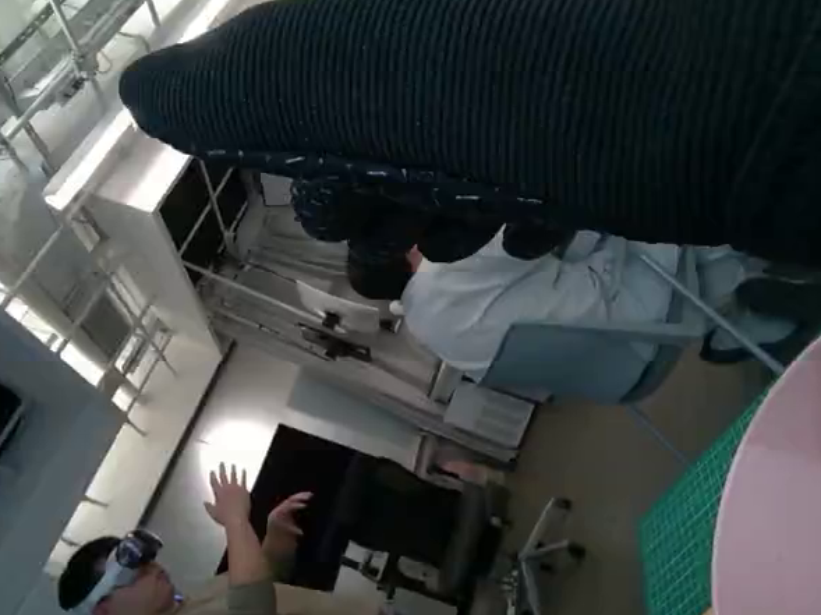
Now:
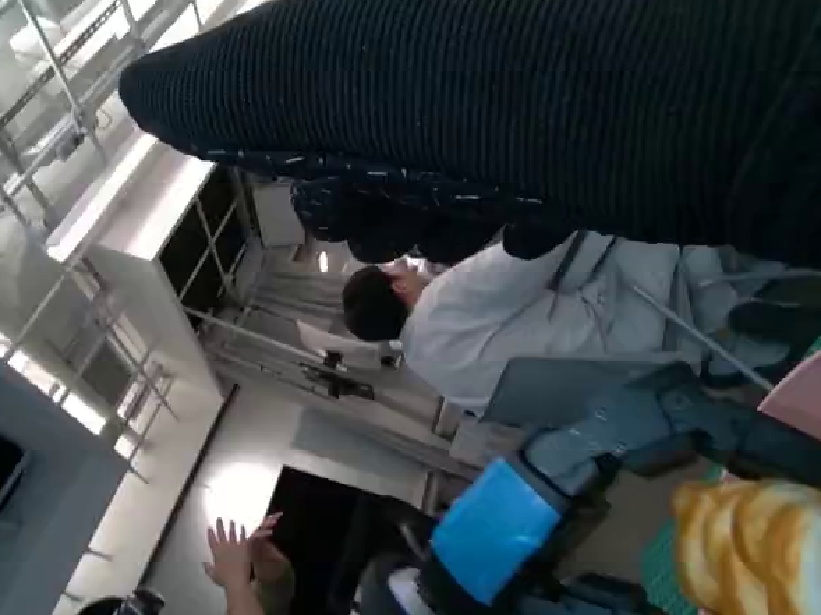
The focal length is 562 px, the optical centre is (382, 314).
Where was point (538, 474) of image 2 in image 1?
moved
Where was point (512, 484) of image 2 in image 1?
moved
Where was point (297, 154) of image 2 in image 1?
on the gripper
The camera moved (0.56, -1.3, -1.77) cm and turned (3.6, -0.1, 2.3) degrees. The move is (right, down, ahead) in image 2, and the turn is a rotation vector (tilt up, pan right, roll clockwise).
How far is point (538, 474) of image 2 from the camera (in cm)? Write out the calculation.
In image 1: it moved, so can't triangulate
Depth by eye ≈ 20.0 cm
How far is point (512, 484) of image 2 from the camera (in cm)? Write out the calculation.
In image 1: it moved, so can't triangulate
Depth by eye ≈ 20.5 cm
